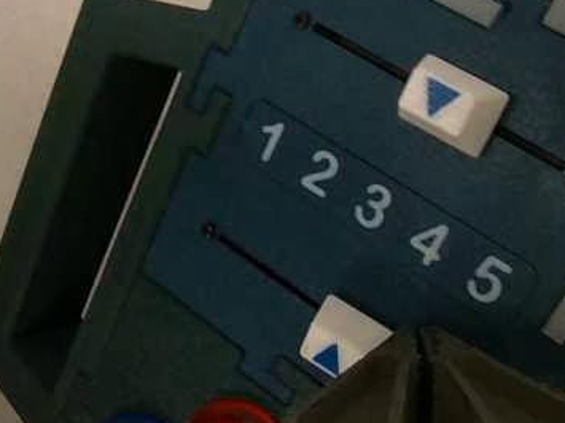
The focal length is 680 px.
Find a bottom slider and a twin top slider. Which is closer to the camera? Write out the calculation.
Bottom slider: at (344, 336), depth ≈ 15.2 cm
Twin top slider: at (454, 105), depth ≈ 12.5 cm
Depths: 12.5 < 15.2
Closer: twin top slider
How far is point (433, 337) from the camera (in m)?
0.131
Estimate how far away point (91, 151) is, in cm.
18.7
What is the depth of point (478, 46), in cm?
13.7
